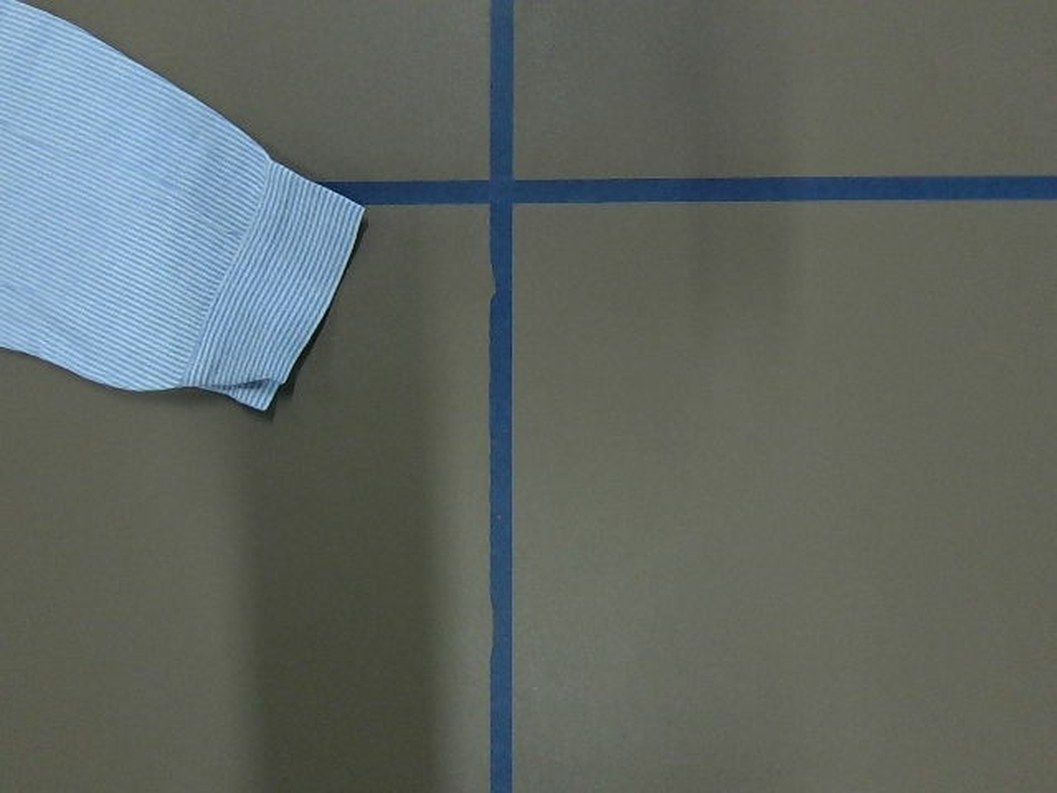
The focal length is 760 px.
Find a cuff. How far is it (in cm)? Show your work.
Pixel: (281, 281)
Edge pixels: (232, 398), (320, 185)
Size in the image = sqrt((320 - 232)**2 + (398 - 185)**2) = 230 px
Physical size ~ 9.9 cm
Distance = focal length * physical size / size in the image = 760 * 9.9 / 230 = 32.7 cm
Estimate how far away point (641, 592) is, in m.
0.34
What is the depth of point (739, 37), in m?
0.32
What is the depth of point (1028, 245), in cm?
32.4
